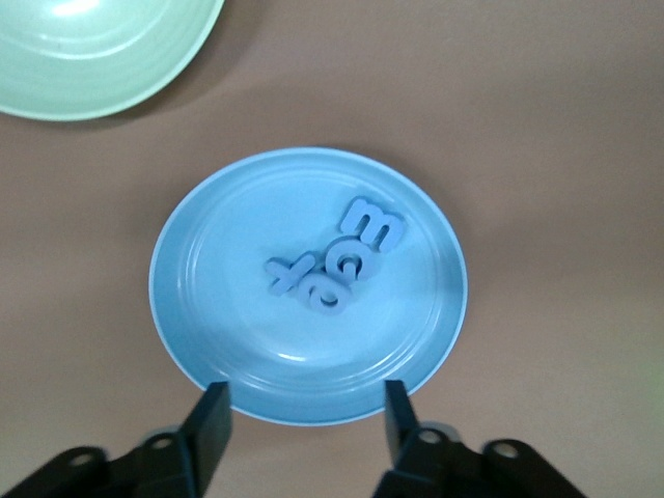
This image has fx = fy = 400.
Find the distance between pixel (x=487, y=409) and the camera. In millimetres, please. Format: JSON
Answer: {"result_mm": 319}
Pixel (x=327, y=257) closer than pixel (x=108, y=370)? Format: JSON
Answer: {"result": true}
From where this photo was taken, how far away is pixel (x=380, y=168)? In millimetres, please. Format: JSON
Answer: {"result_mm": 219}
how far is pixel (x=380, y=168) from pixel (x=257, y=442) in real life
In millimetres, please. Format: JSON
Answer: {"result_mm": 235}
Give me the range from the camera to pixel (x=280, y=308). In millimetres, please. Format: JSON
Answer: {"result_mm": 271}
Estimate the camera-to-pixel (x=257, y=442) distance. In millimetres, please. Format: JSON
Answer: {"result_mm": 316}
